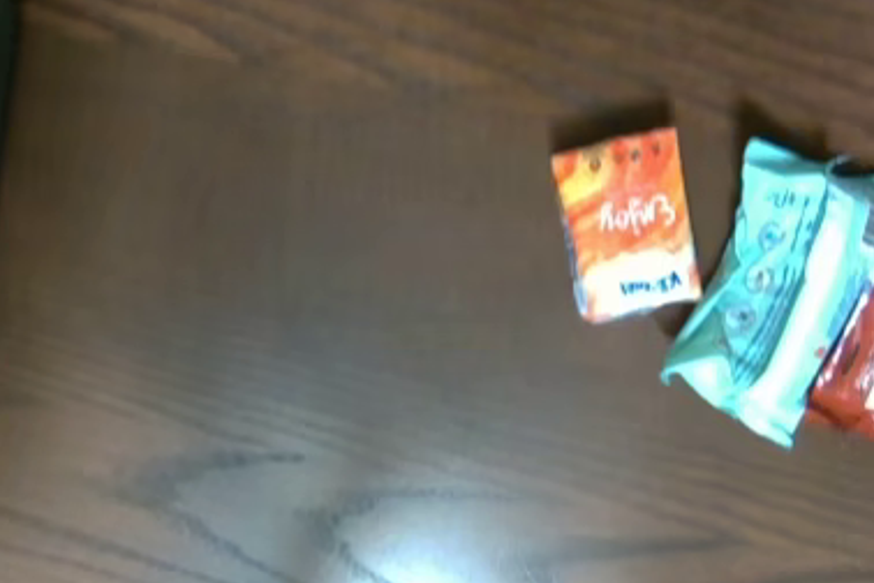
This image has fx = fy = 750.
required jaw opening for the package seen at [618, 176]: 0.050 metres.
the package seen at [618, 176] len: 0.073 metres.
